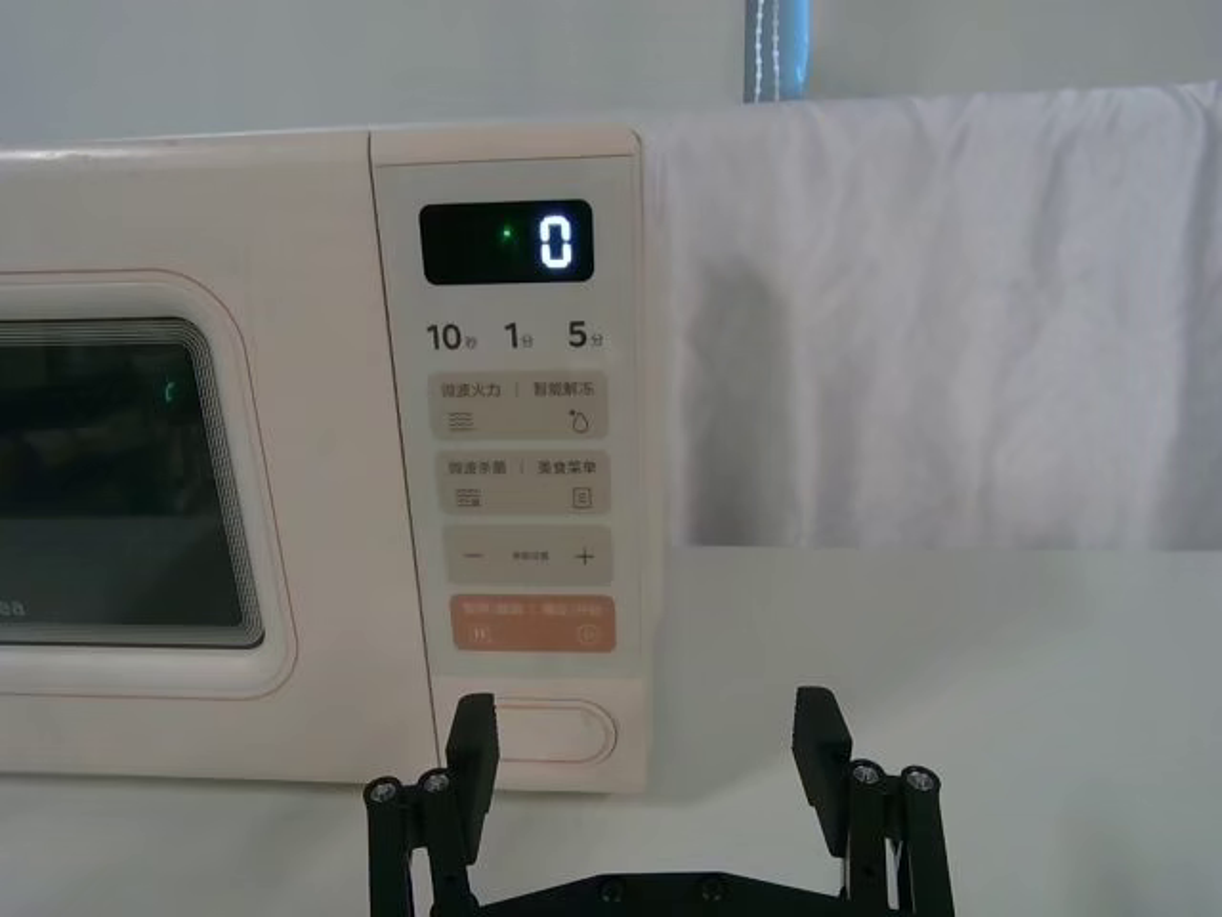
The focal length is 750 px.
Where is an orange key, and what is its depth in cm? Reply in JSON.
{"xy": [535, 621], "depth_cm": 26.9}
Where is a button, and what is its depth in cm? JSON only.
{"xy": [550, 734], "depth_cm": 28.4}
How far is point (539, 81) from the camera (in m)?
0.686
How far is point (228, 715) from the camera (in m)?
0.296
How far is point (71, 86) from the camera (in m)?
0.732
